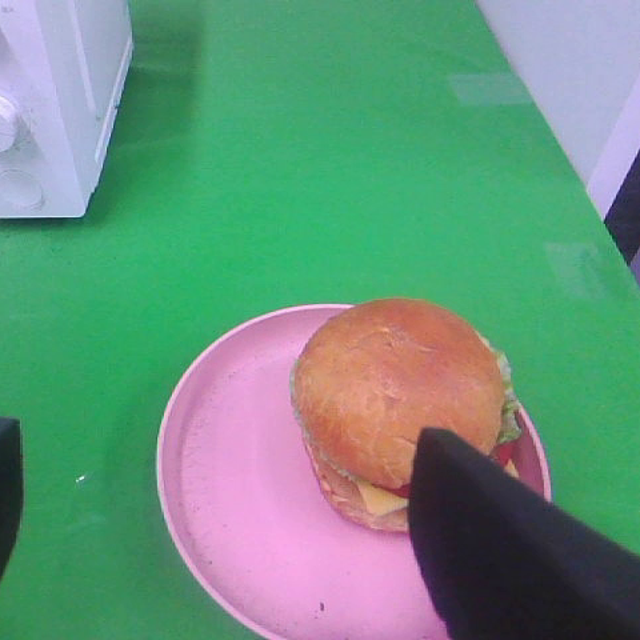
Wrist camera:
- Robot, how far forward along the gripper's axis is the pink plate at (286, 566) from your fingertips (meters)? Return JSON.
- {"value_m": 0.169}
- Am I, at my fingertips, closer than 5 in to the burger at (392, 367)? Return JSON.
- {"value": false}
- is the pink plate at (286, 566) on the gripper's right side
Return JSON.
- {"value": true}
